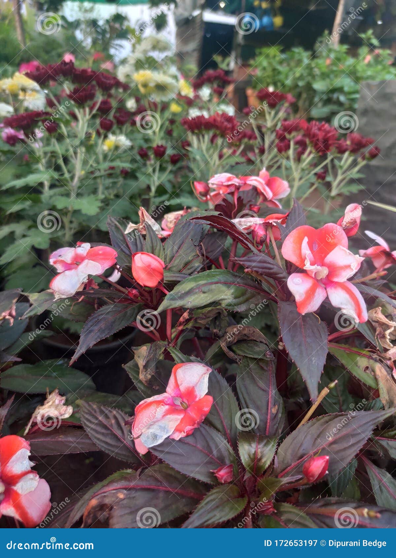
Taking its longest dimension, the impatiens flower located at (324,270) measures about 2.6 inches.
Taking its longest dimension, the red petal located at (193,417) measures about 1.3 inches.
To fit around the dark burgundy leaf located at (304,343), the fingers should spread 1.0 inches.
